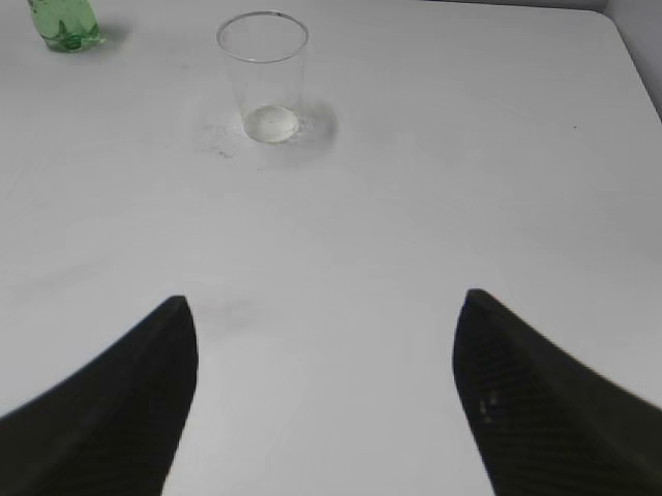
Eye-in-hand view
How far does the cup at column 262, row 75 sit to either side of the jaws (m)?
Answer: 0.047 m left
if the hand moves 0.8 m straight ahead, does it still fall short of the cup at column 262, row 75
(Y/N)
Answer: N
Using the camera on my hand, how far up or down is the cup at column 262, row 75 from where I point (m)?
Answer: 0.016 m up
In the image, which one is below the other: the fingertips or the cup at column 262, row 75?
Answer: the fingertips
